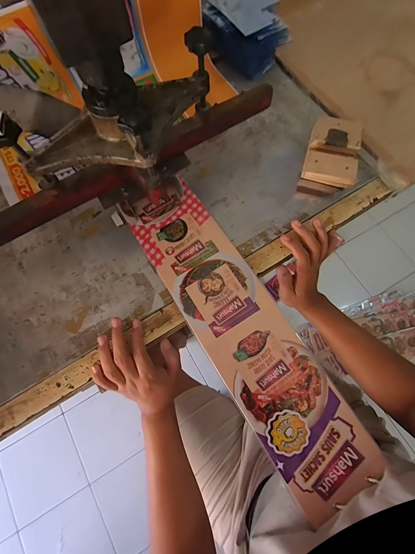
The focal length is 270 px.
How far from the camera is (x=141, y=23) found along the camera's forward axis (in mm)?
474

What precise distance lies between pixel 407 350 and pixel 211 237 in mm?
1280

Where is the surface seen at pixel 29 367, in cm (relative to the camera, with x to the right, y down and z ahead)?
(-25.0, 12.7, 37.3)

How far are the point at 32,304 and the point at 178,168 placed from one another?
0.311 m

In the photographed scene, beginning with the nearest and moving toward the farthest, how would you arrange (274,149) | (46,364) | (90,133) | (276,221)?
(90,133)
(46,364)
(276,221)
(274,149)

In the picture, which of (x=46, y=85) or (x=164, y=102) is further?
(x=46, y=85)

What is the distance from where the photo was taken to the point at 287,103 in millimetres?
523

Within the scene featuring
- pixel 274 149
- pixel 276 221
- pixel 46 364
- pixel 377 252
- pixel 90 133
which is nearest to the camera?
pixel 90 133

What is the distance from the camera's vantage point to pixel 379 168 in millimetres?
465

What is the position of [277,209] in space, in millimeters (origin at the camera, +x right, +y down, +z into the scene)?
(116, -113, 440)

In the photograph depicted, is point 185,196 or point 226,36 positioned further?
point 226,36

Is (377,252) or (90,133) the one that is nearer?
(90,133)

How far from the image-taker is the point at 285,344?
38.0cm

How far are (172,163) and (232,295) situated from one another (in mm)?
234

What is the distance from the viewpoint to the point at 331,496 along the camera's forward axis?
33.2 cm

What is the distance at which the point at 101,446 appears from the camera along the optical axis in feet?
3.822

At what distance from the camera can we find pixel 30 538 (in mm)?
1035

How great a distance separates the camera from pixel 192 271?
41.1 cm

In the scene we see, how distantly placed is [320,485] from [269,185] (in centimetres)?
43.8

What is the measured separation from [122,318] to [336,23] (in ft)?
2.533

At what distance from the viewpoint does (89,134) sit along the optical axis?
319 mm

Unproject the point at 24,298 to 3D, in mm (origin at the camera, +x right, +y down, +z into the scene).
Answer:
(-280, 33, 405)

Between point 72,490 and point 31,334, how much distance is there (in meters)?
1.099
